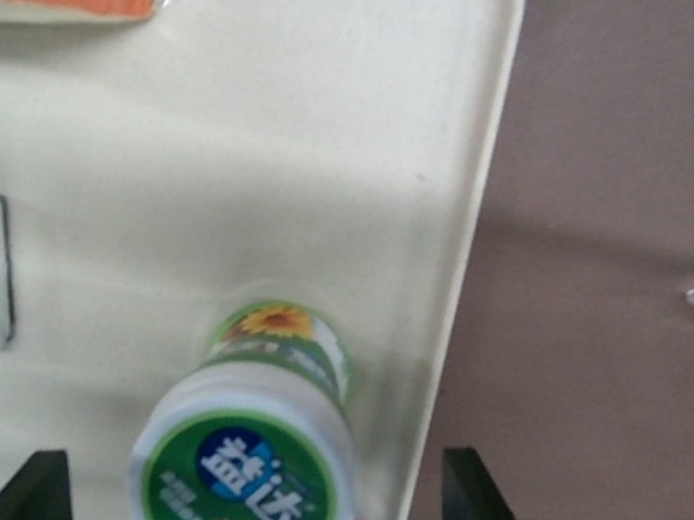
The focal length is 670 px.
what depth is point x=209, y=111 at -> 21.8 cm.
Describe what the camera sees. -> A white container with a green label and Chinese writing on its lid stands on a pale tray. Parts of two other items show at the left side and top left corner, and a brownish surface lies to the right of the tray. Two dark gripper fingers poke in at the bottom.
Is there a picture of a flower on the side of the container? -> Yes, there is a yellow-orange flower on it.
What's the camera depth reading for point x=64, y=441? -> 24.3 cm.
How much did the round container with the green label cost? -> Can't tell from the photo.
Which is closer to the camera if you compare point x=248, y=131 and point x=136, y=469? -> Point x=136, y=469.
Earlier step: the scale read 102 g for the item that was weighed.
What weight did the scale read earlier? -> 102 g
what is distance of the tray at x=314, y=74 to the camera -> 21.5 cm.
